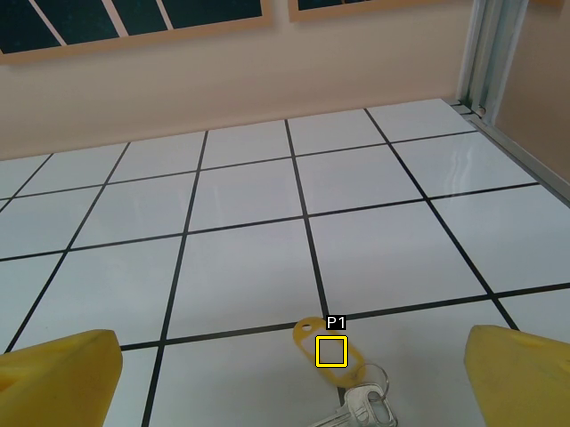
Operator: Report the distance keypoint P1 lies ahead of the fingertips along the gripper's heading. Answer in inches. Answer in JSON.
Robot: {"result_in": 2.8}
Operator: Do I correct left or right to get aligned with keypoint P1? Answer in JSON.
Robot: {"result": "right"}
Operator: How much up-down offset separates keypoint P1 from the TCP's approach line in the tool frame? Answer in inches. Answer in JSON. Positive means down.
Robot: {"down_in": 3.1}
